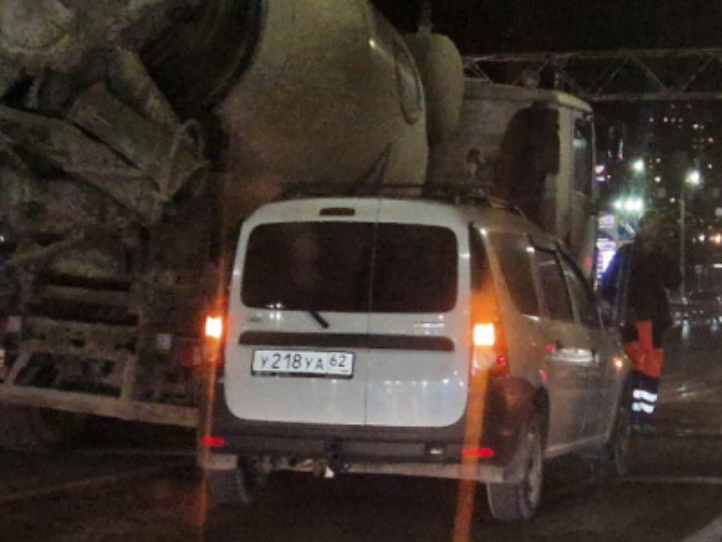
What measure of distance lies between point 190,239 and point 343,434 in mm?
2272

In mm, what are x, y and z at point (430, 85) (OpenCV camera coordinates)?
(584, -1554, 14007)

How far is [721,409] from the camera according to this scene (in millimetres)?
18245

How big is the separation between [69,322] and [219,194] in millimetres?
1313

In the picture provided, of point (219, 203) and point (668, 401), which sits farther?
point (668, 401)

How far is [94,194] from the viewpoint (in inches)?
418

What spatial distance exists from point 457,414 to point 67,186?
325cm

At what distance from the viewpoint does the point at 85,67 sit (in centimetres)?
986

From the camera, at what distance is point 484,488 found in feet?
36.1

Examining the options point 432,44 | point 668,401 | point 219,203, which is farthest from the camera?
point 668,401

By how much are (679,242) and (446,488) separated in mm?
45334

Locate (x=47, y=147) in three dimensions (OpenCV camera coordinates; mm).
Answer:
(-1911, -755, 10263)

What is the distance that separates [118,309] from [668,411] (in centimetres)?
869

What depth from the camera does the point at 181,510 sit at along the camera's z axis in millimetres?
10133

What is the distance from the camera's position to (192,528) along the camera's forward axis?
9.42 meters

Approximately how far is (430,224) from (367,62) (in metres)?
2.93

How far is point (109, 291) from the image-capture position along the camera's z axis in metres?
10.9

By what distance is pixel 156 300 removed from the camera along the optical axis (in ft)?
35.3

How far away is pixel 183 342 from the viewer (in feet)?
35.3

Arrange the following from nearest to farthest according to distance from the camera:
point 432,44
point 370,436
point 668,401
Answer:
point 370,436 < point 432,44 < point 668,401

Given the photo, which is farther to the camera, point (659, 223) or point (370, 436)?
point (659, 223)

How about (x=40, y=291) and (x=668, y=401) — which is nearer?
(x=40, y=291)

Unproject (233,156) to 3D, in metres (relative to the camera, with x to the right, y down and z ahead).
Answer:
(-0.82, -0.74, 10.85)
